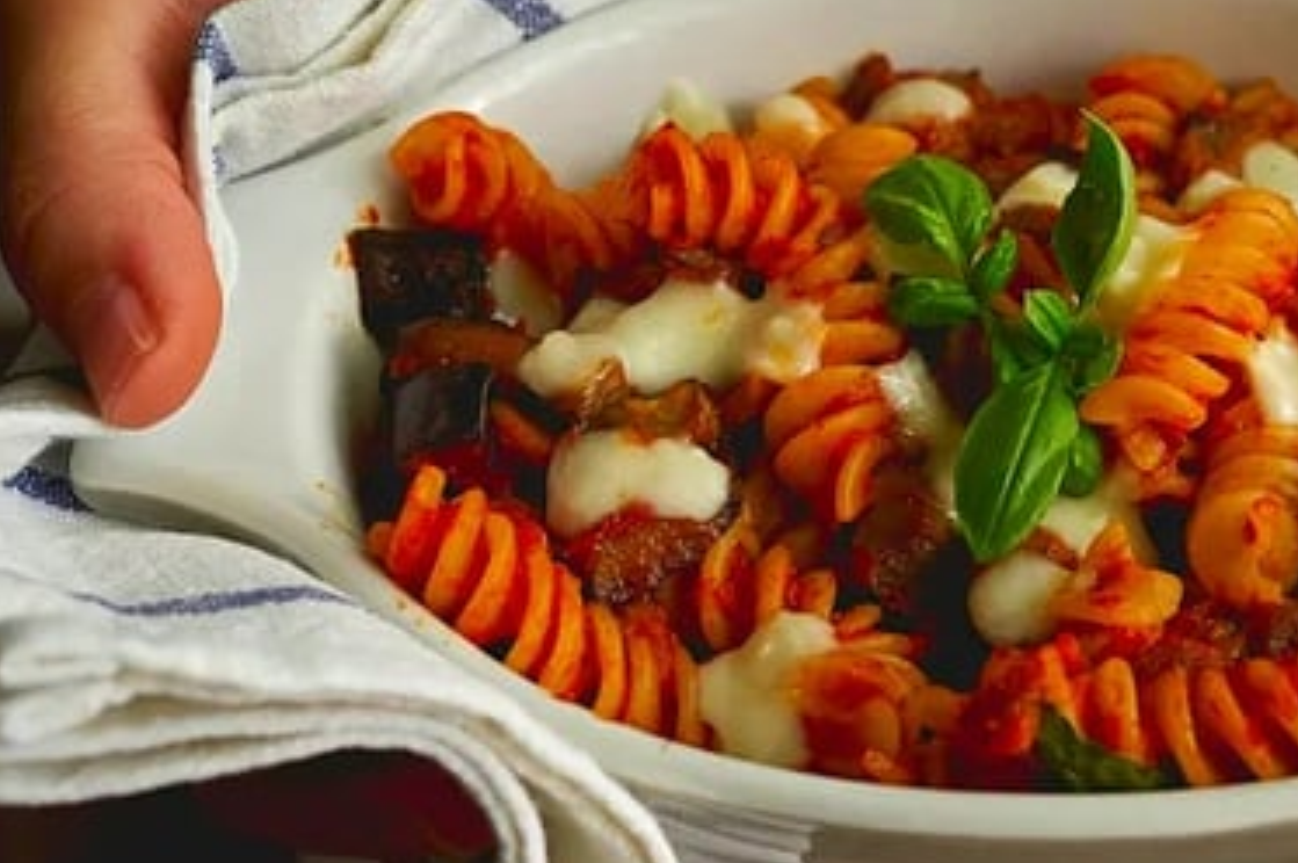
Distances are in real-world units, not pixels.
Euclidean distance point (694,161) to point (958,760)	11.9 cm
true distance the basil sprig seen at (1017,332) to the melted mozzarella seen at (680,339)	5.2 cm
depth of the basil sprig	58.2 cm
